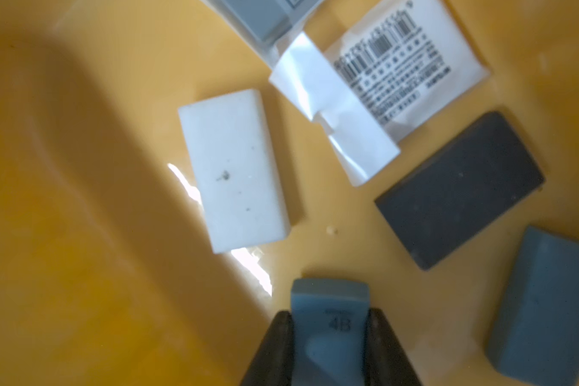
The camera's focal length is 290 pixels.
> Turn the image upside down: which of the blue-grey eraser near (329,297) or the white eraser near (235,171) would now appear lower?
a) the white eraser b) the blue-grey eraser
a
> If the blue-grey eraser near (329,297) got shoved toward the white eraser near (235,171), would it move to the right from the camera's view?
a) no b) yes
a
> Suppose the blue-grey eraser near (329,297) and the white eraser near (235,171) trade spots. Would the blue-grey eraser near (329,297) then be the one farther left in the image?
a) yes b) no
a
